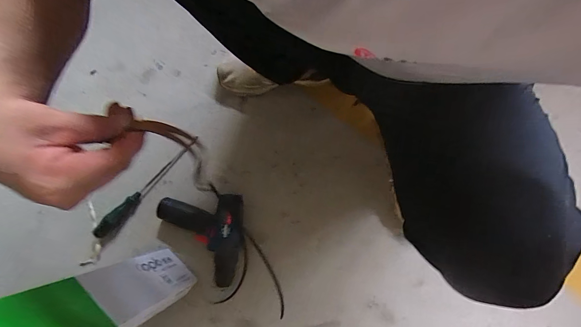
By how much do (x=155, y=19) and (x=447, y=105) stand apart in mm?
764

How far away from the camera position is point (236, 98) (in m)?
0.752

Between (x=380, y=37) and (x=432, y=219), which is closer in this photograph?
(x=380, y=37)

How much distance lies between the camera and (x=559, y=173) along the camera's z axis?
0.301 m

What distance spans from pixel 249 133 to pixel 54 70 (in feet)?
1.419

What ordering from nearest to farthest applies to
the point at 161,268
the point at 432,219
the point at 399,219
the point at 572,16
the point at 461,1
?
1. the point at 572,16
2. the point at 461,1
3. the point at 432,219
4. the point at 161,268
5. the point at 399,219

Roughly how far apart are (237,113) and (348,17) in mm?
523

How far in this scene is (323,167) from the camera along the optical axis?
707 mm

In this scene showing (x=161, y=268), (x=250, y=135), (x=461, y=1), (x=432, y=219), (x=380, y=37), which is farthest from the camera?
(x=250, y=135)

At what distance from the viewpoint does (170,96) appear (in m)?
0.747

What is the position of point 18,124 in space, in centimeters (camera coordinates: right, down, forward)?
(-20.9, -2.9, 23.5)

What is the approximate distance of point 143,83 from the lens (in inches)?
29.33

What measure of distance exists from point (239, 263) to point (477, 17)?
1.854 feet

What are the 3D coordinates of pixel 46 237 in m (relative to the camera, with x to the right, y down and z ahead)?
(-0.510, 0.155, 0.636)

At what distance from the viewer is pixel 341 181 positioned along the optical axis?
0.696 metres

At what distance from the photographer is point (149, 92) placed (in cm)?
74.0

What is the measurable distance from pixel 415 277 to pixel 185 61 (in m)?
0.745

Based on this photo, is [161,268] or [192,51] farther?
[192,51]

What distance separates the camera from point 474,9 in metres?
0.179

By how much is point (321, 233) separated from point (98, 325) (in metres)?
0.412

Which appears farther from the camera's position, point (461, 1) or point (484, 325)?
point (484, 325)

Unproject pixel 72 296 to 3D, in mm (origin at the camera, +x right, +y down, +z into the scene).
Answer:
(-270, 165, 376)

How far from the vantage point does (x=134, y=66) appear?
76.8cm
